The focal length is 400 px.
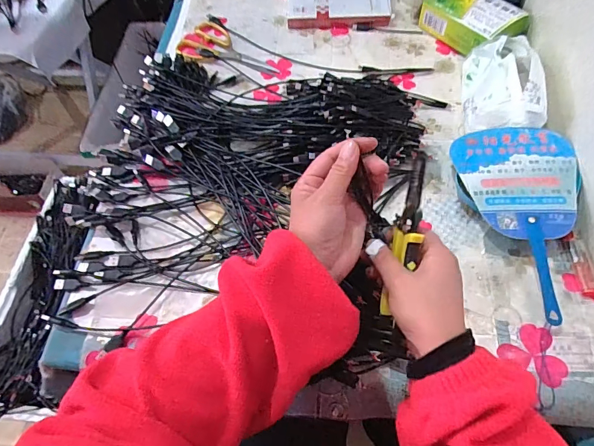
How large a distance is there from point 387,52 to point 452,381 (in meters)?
0.548

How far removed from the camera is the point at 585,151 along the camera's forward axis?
1.623ft

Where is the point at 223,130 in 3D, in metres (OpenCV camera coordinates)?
(-0.104, -0.132, 0.572)

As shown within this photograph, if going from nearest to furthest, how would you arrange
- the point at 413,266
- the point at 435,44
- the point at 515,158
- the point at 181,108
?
the point at 413,266, the point at 515,158, the point at 181,108, the point at 435,44

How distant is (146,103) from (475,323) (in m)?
0.538

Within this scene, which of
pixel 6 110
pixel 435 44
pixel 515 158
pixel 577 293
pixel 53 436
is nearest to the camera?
pixel 53 436

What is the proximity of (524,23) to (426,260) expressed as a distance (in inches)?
20.03

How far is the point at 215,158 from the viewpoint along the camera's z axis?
21.36 inches

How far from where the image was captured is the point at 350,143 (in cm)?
35.6

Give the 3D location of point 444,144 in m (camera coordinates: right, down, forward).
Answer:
(0.208, -0.110, 0.566)

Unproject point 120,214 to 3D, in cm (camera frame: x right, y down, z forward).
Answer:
(-22.4, -1.0, 51.1)

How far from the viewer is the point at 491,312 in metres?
0.452

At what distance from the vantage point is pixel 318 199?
1.118 feet

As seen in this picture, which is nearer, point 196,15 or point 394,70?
point 394,70

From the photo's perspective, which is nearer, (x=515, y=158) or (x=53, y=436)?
(x=53, y=436)

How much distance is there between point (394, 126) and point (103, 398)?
0.450 m

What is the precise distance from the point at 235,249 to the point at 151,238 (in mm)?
116

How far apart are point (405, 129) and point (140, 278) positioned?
394 millimetres

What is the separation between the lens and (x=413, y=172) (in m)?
0.548

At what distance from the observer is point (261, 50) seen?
68.2 centimetres

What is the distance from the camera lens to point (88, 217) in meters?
0.526

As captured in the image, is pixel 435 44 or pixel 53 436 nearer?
pixel 53 436

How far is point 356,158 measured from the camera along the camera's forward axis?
0.352 meters
